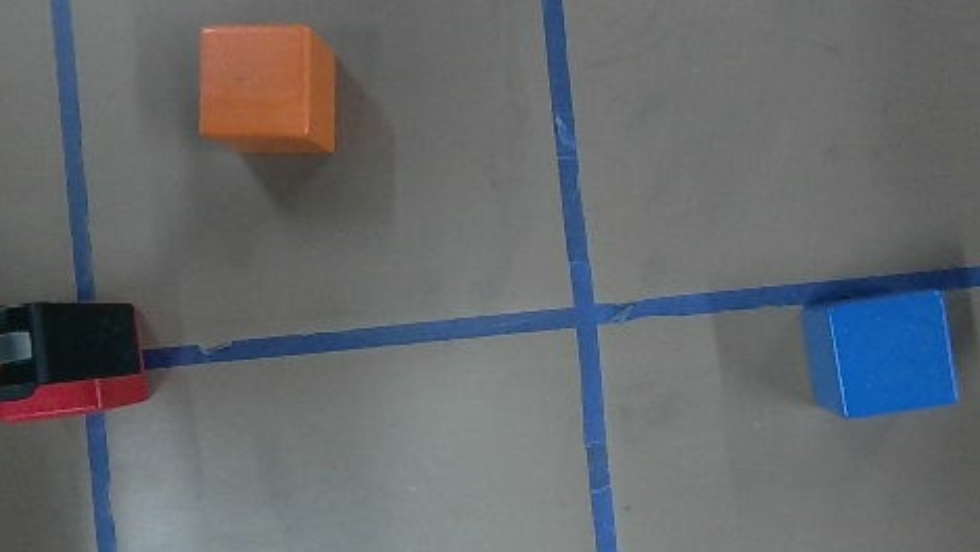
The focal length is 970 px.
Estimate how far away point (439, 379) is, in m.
0.473
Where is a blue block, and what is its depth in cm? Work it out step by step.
Location: (880, 352)
Endpoints: (809, 365), (949, 345)
Size in the image = sqrt((949 - 809)^2 + (365 - 345)^2) = 141 px
Actual size: about 6.1 cm
Depth = focal length * actual size / size in the image = 970 * 6.1 / 141 = 42.0 cm
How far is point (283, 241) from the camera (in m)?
0.477
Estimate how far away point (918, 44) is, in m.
0.459
